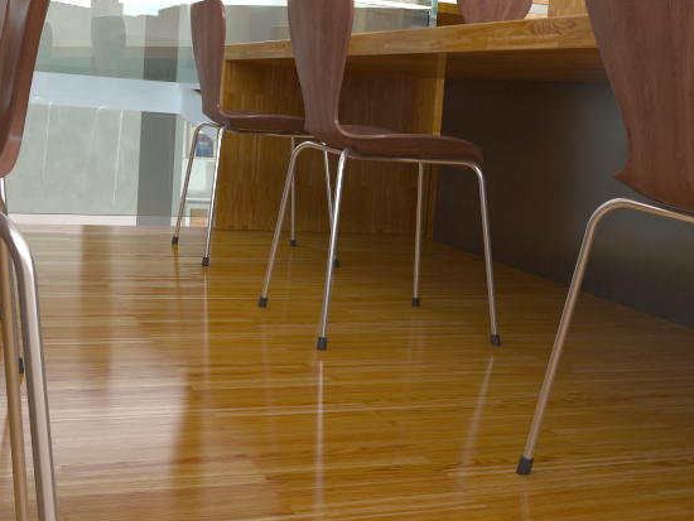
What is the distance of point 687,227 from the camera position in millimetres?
2519

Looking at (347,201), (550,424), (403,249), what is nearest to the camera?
(550,424)

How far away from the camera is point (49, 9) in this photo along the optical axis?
3.49 meters

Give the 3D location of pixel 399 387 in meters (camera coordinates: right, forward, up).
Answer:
(0.09, 1.82, -0.21)

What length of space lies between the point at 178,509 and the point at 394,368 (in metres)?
0.75

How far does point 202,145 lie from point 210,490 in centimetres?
255

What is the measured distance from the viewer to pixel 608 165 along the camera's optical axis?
283 centimetres

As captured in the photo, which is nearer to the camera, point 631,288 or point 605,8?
point 605,8

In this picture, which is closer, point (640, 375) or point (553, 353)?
point (553, 353)

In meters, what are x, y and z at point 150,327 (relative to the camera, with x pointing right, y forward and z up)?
(-0.37, 2.17, -0.13)

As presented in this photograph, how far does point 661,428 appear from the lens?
1662mm

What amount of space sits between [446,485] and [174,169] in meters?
2.53

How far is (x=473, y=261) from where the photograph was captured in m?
3.39

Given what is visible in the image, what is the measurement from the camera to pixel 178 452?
56.6 inches

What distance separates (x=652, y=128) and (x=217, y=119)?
6.60ft

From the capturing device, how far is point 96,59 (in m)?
3.57

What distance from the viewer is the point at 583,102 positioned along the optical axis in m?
2.95

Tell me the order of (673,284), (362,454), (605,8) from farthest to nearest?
(673,284)
(362,454)
(605,8)

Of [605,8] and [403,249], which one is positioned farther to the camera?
[403,249]

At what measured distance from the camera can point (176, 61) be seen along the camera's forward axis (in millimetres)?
3675

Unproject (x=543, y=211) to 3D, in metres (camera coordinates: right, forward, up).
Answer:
(0.56, 3.15, 0.14)

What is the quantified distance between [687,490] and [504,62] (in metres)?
1.11

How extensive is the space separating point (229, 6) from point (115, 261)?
1157 millimetres
